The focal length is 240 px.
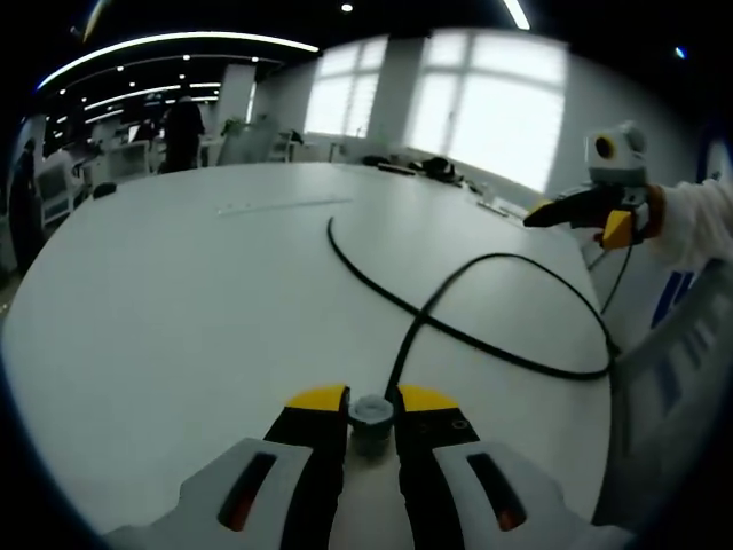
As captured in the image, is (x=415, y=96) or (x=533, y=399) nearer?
(x=533, y=399)

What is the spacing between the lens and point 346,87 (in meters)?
2.699

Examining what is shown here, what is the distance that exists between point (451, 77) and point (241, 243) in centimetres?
280.3

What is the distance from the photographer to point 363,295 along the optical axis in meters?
0.234

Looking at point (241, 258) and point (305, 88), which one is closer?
point (241, 258)

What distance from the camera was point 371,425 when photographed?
9.4cm

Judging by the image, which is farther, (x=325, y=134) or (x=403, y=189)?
(x=325, y=134)

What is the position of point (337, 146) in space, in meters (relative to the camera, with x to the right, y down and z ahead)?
(-0.422, -1.669, 2.770)

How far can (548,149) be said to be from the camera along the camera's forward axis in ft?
5.028

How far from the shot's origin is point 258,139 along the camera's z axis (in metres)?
1.121

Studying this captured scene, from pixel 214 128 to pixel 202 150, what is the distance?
7.754 ft

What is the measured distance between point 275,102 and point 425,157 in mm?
3649

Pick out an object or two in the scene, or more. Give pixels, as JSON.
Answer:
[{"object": "grey cable gland", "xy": [369, 410]}]

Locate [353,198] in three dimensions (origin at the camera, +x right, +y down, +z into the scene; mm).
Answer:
(-40, -182, 549)

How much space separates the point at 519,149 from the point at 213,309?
8.171 feet

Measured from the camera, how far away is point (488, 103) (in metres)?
1.727

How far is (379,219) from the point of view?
0.449 metres

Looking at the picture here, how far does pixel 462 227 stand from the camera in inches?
20.97
